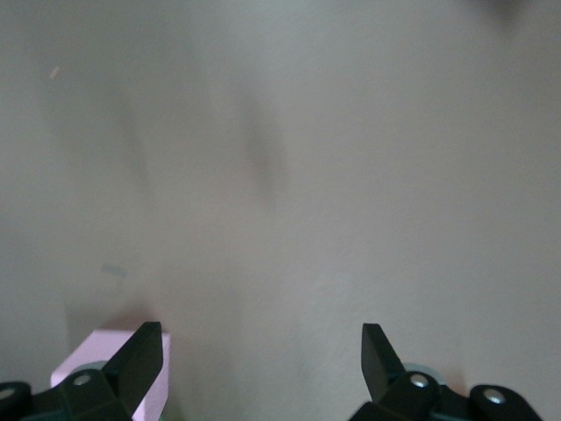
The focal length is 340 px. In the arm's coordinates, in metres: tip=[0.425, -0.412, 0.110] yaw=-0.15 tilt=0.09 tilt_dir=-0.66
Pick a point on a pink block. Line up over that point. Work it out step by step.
Pink block: at (156, 396)
Spot straight below the gripper: (259, 270)
Offset right in the image: about -0.082 m
Offset up in the image: about -0.086 m
Image right, in the arm's axes = (cos(yaw), sin(yaw)) = (cos(-0.15), sin(-0.15)) = (0.989, -0.149)
Image up, in the arm's axes = (-sin(yaw), cos(yaw)) = (0.149, 0.989)
Move = offset right * image right + offset up * image up = -0.082 * (0.989, -0.149) + (-0.086) * (0.149, 0.989) = (-0.094, -0.073) m
Target = tip + move = (0.425, -0.412) + (-0.094, -0.073) = (0.331, -0.485) m
Length of the move = sqrt((-0.094)^2 + (-0.073)^2) = 0.119 m
Lined up to begin with (within 0.02 m)? 0.119 >= 0.02, so no
